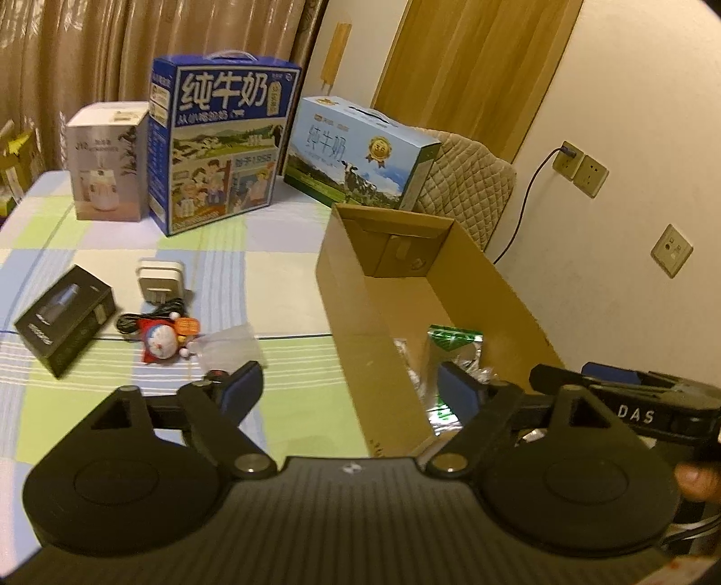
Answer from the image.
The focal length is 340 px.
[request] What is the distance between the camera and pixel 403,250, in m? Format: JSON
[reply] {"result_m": 0.539}
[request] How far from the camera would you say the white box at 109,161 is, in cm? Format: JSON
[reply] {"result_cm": 40.0}
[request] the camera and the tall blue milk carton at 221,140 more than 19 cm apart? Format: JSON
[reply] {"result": true}
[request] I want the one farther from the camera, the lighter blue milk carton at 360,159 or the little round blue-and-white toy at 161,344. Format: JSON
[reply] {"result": "lighter blue milk carton"}
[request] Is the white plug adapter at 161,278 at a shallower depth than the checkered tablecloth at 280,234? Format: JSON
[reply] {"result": true}
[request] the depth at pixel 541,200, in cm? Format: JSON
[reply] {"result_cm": 83.7}
